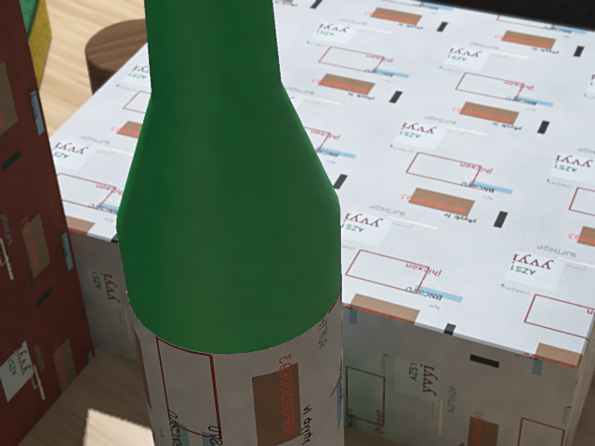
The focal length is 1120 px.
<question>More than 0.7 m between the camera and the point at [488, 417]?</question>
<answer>Nope.</answer>
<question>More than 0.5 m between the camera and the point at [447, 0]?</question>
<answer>Yep.</answer>
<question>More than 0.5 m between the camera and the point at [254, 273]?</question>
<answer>Nope.</answer>
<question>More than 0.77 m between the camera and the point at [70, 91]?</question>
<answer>Nope.</answer>
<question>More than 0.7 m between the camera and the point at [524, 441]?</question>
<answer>Nope.</answer>
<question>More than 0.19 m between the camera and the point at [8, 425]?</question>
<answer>Yep.</answer>
